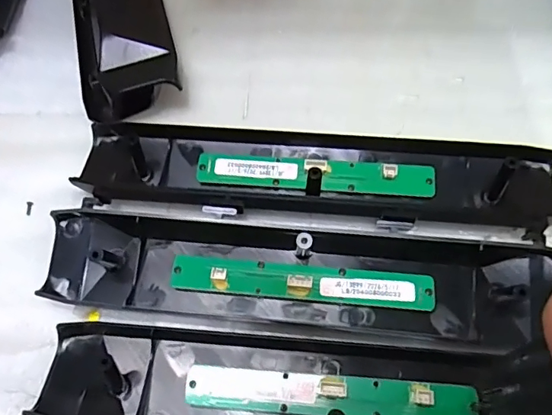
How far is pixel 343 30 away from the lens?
36.3cm

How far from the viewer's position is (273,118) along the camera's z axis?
0.323 m

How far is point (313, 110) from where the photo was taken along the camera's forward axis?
0.326m

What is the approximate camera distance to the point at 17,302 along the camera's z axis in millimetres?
269

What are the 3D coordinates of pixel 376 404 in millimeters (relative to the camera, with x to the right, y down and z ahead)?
(47, 93, 236)

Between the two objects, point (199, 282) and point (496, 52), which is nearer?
point (199, 282)

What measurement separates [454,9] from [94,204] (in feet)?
0.929

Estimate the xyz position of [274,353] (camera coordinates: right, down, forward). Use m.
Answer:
(-0.001, 0.075, 0.254)

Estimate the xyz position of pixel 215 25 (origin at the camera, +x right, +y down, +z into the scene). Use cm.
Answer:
(-4.5, -13.5, 37.0)

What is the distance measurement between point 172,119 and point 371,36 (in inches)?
6.11

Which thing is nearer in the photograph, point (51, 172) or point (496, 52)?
point (51, 172)

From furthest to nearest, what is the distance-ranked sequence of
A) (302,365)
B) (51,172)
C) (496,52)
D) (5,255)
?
1. (496,52)
2. (51,172)
3. (5,255)
4. (302,365)

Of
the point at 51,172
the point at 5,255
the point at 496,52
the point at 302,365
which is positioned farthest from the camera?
the point at 496,52

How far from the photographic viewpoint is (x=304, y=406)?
0.237 meters

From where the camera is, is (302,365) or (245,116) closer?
(302,365)

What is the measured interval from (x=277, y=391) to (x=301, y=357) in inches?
0.86

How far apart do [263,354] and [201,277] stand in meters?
0.052

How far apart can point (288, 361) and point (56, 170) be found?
18.5 centimetres

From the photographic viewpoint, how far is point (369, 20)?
0.364 m

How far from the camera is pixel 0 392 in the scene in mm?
248

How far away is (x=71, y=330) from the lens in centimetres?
25.3

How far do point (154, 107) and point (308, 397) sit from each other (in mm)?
196

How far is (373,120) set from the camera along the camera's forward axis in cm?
32.2
